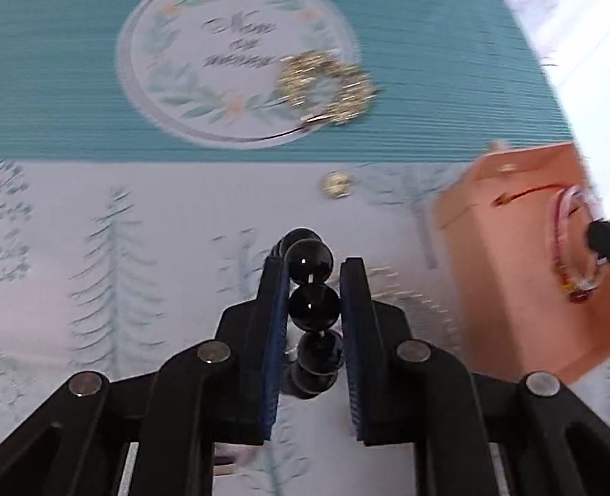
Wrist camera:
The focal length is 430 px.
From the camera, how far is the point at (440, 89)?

12.9 in

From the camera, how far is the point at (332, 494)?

8.5 in

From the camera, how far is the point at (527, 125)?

13.4 in

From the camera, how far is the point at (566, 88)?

18.5 in

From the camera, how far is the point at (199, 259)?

9.6 in

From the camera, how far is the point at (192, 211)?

9.9 in

